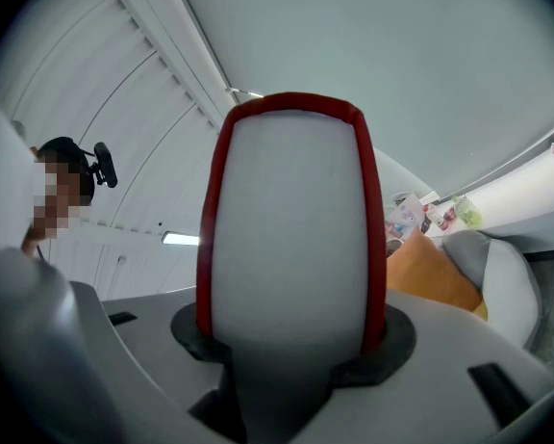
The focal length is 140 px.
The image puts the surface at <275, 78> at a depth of 70.0 centimeters.
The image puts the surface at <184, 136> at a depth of 144.3 centimeters.
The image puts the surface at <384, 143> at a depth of 65.6 centimeters.
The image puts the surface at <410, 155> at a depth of 58.1 centimeters.
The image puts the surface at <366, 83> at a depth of 41.5 centimeters.
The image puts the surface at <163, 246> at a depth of 219.6 centimeters.
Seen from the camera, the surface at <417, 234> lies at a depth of 56.4 centimeters.
